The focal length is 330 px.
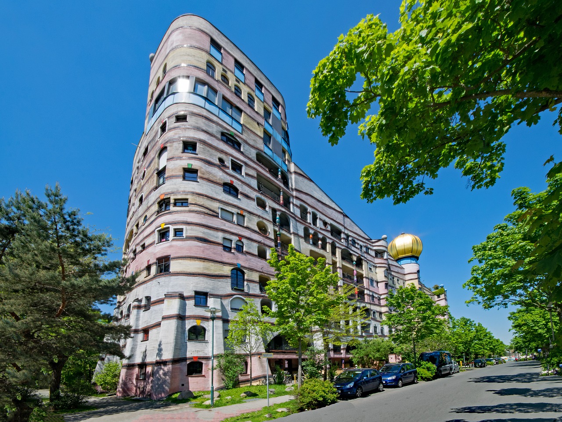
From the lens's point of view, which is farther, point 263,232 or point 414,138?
point 263,232

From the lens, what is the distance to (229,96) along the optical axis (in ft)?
106

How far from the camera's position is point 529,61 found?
14.0 ft

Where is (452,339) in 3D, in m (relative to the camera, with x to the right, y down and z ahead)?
(26.65, 19.84, 50.41)

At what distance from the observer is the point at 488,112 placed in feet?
16.5

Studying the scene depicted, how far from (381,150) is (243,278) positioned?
21120 mm

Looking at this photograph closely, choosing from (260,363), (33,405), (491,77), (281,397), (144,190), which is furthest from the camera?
(144,190)

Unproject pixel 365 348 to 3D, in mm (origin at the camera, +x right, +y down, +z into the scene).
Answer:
(8251, 13508, 31906)

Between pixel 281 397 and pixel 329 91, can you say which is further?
pixel 281 397

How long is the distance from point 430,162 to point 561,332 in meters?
3.96

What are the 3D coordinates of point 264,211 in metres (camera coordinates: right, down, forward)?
(-1.59, 0.02, 31.34)

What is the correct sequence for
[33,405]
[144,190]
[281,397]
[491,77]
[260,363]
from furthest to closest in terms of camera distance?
[144,190] > [260,363] > [281,397] > [33,405] > [491,77]

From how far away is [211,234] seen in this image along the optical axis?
2502 centimetres

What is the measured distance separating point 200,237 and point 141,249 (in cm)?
649

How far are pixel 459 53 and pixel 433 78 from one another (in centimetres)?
48

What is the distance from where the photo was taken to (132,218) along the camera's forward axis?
32.7 metres

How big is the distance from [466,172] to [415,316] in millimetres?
25995

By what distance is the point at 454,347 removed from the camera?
5328 centimetres

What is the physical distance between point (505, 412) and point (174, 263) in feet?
63.9

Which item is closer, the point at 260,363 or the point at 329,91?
the point at 329,91

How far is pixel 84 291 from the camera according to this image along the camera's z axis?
1495 centimetres

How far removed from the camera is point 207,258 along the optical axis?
78.6 ft

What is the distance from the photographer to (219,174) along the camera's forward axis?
2753 cm
